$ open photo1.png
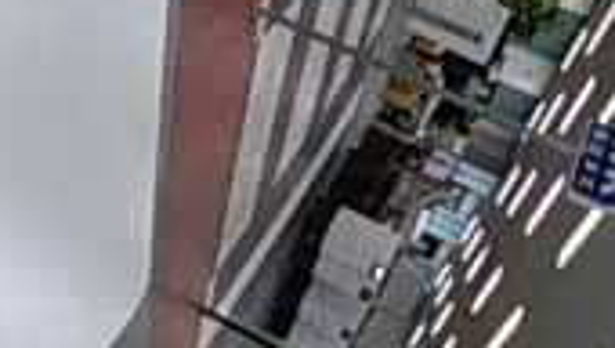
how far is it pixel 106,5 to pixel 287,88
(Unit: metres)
Approximately 4.42 m.

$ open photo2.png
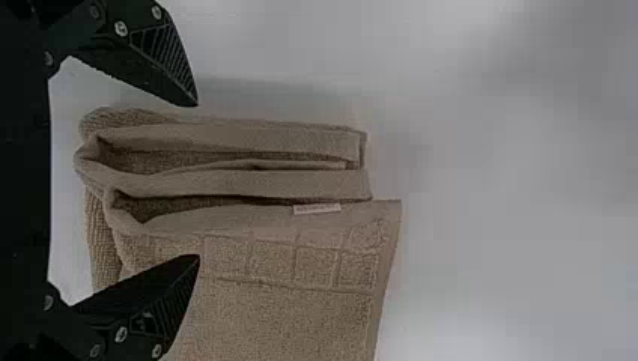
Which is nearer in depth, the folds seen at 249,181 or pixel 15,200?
Pixel 15,200.

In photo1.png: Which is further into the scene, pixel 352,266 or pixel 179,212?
Pixel 352,266.

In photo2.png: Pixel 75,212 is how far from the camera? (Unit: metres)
Approximately 0.23 m.

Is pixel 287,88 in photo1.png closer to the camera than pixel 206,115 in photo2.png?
No.

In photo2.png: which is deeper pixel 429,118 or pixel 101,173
Pixel 429,118.

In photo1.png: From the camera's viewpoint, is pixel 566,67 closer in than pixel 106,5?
No.

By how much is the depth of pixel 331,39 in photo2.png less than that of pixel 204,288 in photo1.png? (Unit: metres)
5.14 m.

